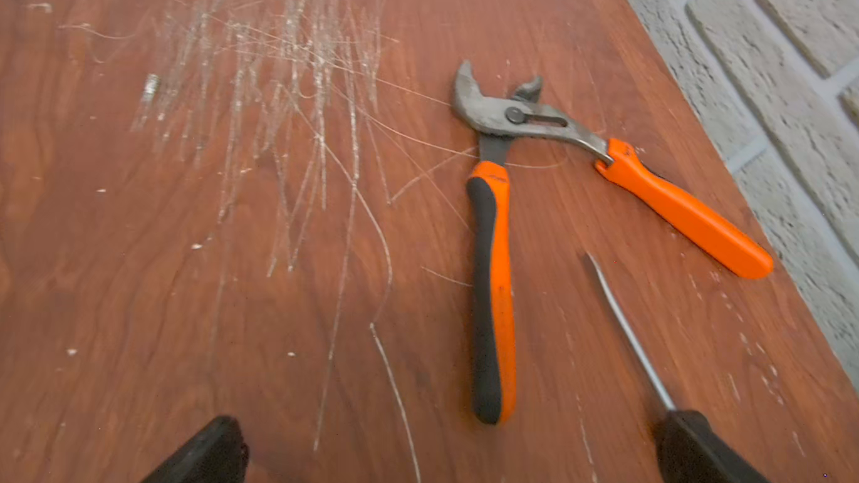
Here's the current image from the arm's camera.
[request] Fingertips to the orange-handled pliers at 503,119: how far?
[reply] 16.3 centimeters
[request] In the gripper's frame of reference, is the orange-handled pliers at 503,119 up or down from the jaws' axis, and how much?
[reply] 2.3 centimeters up
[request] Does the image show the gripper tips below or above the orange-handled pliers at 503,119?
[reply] below
